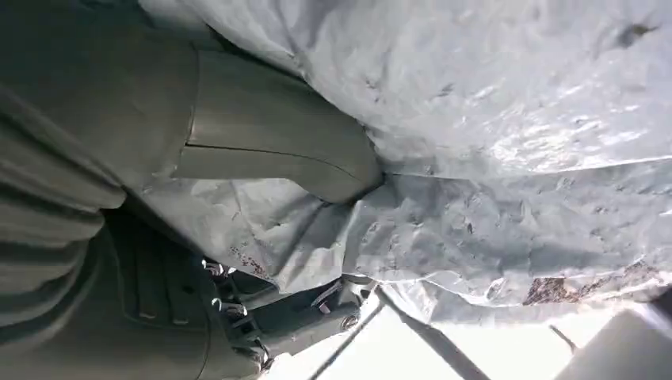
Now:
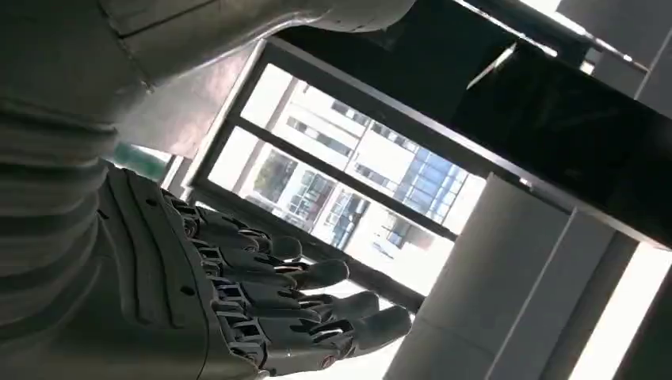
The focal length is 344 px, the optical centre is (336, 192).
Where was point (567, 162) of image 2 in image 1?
out of view
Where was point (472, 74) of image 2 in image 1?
out of view
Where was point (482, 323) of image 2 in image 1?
out of view
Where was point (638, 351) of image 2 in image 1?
out of view
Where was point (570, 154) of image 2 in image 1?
out of view
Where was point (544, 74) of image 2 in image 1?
out of view
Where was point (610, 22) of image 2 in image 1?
out of view
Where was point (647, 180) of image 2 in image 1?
out of view
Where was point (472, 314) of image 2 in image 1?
out of view
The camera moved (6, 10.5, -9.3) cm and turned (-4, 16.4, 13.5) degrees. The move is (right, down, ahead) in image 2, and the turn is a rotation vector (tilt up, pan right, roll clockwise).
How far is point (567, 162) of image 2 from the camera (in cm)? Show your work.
Match in image 1: out of view, so can't triangulate
Depth ≈ 40.3 cm
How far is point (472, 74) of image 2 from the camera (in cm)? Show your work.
Match in image 1: out of view, so can't triangulate
Depth ≈ 40.2 cm
